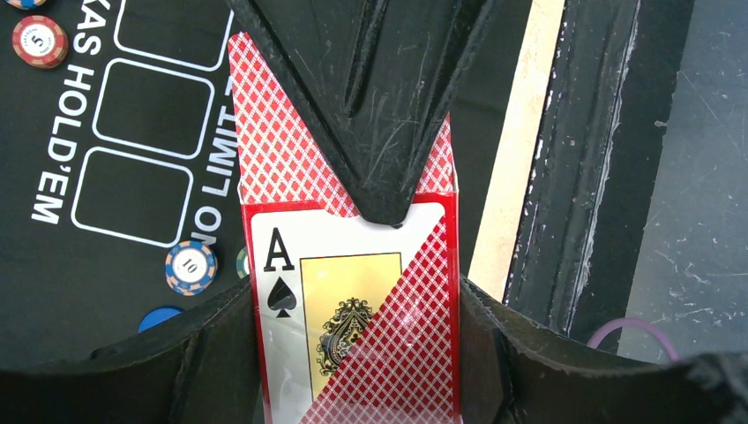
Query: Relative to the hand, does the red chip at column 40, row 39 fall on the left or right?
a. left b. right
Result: a
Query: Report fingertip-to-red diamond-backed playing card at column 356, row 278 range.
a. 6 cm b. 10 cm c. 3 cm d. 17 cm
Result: c
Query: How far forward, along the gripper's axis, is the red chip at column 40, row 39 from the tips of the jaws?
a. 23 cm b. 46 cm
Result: a
